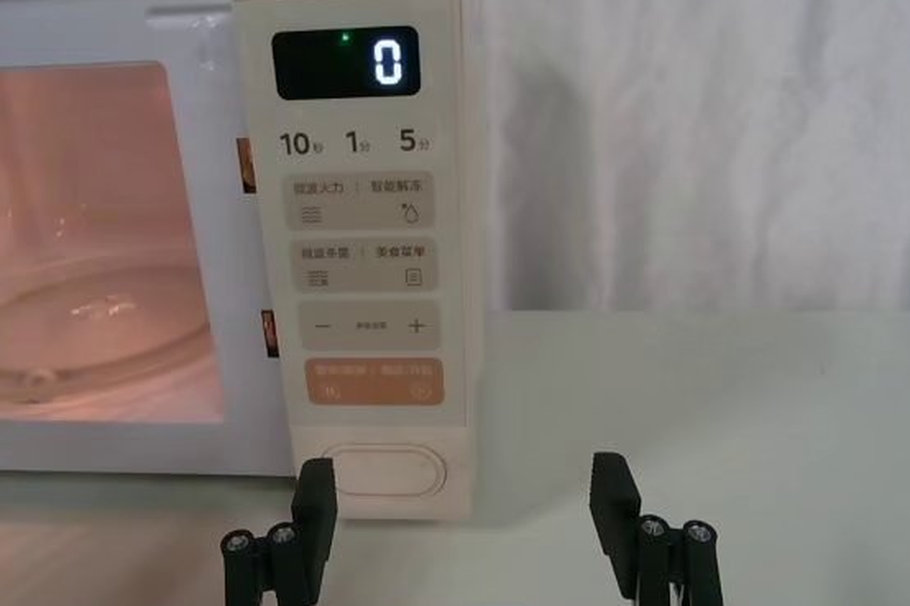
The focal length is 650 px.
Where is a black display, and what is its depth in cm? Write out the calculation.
Pixel: (347, 64)
Endpoints: (274, 66), (418, 60)
Span in the image = sqrt((418 - 274)**2 + (66 - 60)**2) = 144 px
Physical span ~ 5.2 cm
Distance = focal length * physical span / span in the image = 650 * 5.2 / 144 = 23.5 cm
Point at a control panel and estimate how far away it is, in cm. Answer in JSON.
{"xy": [357, 214], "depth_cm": 25.0}
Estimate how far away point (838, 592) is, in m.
0.272
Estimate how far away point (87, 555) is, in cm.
30.3
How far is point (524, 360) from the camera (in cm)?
46.2
